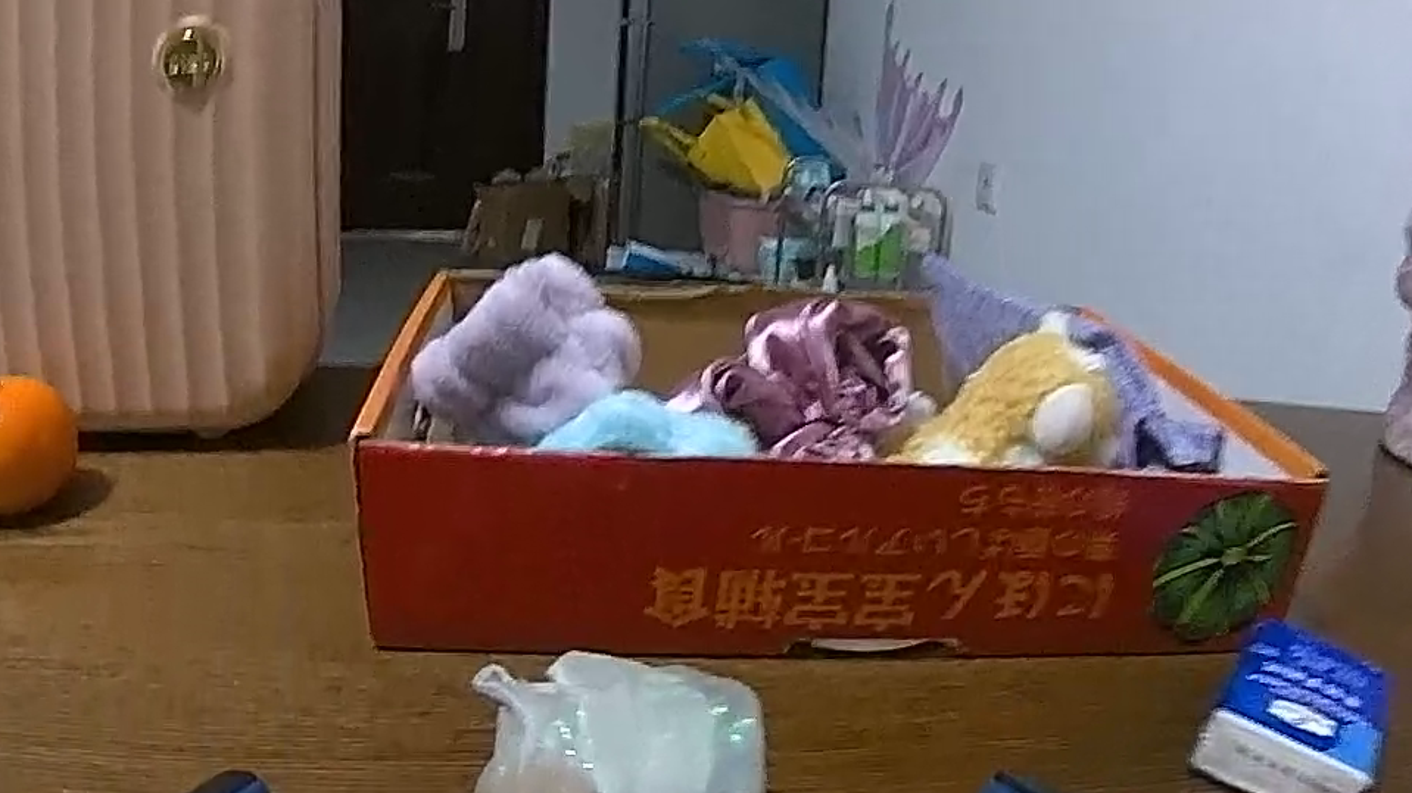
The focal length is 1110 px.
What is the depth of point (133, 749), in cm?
28.1
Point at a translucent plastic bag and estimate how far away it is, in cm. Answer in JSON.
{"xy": [622, 784], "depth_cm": 20.9}
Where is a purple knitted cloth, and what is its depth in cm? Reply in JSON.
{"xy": [973, 319], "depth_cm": 39.8}
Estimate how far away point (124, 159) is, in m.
0.412
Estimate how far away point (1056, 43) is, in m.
1.524
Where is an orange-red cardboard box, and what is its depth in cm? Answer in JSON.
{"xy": [507, 552], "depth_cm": 32.1}
